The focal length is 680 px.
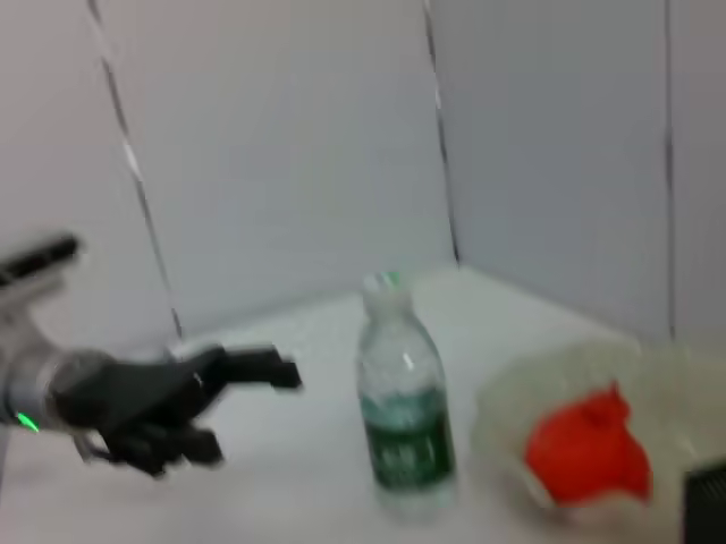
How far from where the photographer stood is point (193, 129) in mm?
847

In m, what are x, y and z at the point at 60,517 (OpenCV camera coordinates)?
(-0.254, 0.200, 0.567)

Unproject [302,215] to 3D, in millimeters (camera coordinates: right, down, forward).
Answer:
(-93, -79, 929)

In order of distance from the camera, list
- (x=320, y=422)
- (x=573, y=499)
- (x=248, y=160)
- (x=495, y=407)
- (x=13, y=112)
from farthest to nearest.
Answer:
(x=248, y=160) > (x=13, y=112) > (x=320, y=422) > (x=495, y=407) > (x=573, y=499)

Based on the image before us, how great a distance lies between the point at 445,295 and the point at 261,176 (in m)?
0.289

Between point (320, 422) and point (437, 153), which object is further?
point (437, 153)

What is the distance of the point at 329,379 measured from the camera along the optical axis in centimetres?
73.1

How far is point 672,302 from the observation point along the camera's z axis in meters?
0.648

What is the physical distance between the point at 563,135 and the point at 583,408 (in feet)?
1.143

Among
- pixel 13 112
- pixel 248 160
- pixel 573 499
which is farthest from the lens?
pixel 248 160

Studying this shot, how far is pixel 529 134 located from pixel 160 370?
19.96 inches

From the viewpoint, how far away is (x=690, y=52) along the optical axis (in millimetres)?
552

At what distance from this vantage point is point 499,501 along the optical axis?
494mm

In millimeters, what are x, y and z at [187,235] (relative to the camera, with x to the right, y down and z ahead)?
(-234, -50, 882)

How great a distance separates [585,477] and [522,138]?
0.459 metres

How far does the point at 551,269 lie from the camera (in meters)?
0.813

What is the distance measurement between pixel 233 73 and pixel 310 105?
0.344 feet

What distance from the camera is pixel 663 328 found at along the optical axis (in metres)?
0.671

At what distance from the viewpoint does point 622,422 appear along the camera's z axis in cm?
45.0

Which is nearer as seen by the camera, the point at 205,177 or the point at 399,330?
the point at 399,330

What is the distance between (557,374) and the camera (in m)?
0.565

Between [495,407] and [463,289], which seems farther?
[463,289]

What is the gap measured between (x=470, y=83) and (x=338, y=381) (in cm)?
41.2
